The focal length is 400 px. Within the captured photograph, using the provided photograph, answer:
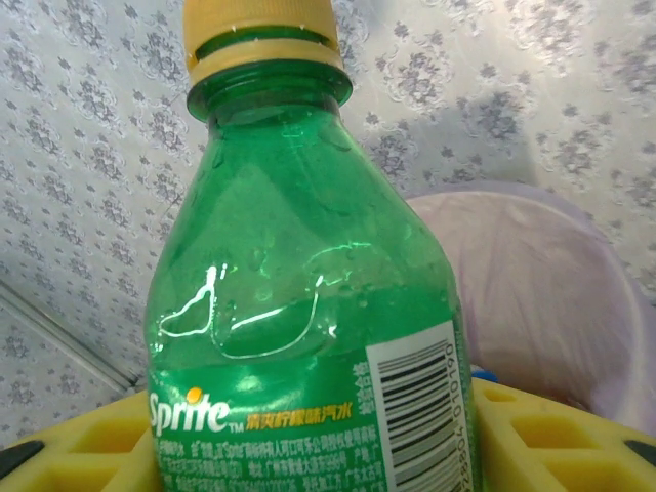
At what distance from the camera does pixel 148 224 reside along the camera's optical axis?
585 mm

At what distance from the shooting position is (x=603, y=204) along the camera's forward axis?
42.1 cm

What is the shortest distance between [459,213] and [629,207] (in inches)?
9.47

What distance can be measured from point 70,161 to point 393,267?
1.983 feet

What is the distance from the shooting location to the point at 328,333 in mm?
57

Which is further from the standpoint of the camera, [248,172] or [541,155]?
[541,155]

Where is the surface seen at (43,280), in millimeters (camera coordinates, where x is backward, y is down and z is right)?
(-741, 63, -535)

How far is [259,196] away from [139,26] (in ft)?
1.424

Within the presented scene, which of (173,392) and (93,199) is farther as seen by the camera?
(93,199)

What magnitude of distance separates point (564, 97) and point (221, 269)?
403 millimetres

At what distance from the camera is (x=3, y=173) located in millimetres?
577

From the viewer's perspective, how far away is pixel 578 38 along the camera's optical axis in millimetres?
330

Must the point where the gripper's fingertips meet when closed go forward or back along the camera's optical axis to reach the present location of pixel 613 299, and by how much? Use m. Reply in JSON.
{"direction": "forward", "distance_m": 0.112}

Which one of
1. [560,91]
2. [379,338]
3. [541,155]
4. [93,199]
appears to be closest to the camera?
[379,338]

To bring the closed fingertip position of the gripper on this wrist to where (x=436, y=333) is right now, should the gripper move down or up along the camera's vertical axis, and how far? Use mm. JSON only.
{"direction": "up", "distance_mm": 22}

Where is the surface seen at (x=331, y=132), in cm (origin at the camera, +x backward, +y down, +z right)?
(-7.5, -2.1, 0.0)

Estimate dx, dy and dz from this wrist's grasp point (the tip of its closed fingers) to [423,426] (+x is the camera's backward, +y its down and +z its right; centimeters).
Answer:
(3.4, -0.9, 1.3)

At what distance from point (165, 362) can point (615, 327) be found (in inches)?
9.10

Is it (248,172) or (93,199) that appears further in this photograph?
(93,199)

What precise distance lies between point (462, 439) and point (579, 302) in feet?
0.779

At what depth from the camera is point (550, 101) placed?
1.202 ft

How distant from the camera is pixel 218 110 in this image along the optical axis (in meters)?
0.078

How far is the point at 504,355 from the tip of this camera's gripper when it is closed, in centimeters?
33.9

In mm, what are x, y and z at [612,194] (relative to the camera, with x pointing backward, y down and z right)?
(-411, -54, 294)

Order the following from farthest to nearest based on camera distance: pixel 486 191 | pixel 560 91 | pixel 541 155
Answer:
pixel 541 155 > pixel 560 91 > pixel 486 191

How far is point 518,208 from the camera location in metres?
0.274

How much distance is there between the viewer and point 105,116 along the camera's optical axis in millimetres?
477
